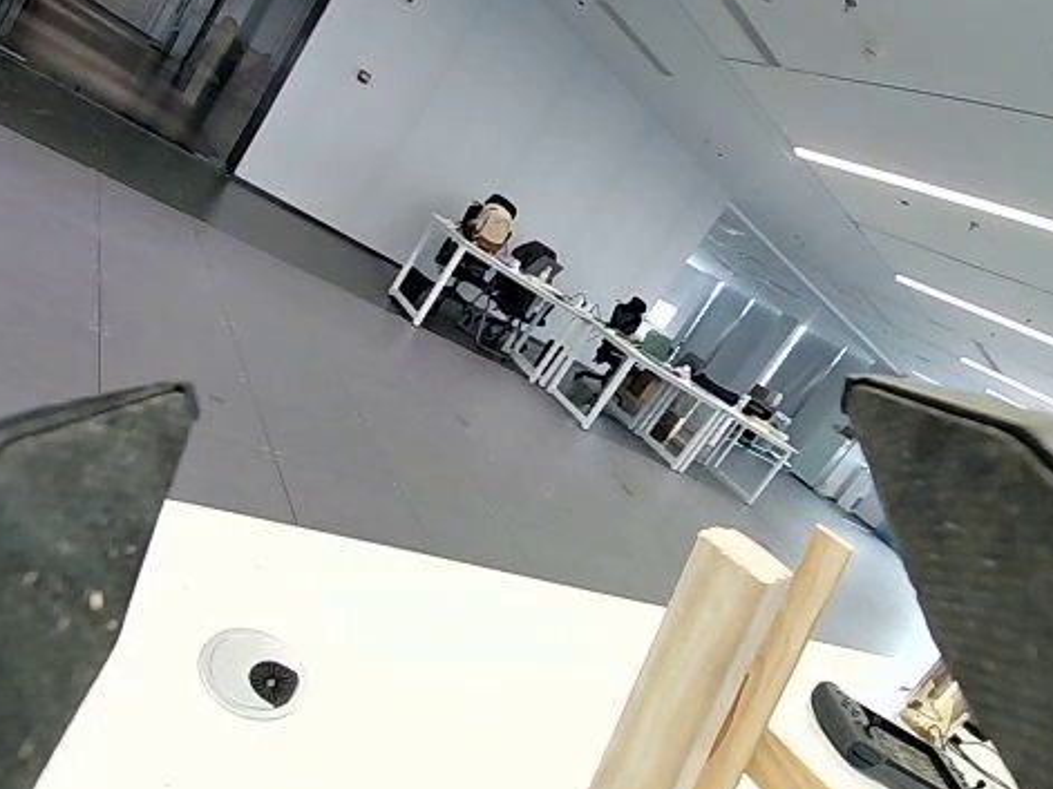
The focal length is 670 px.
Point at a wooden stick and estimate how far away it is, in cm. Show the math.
Location: (729, 597)
Edges: (627, 706), (713, 743)
Apparent size = √((713 - 627)² + (743 - 706)²) = 94 px
Physical size ≈ 2.5 cm
Distance from the camera = focal length · physical size / apparent size = 670 · 2.5 / 94 = 17.8 cm
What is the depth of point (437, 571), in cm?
55.9
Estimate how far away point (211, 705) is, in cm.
32.6
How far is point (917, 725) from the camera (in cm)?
95.0
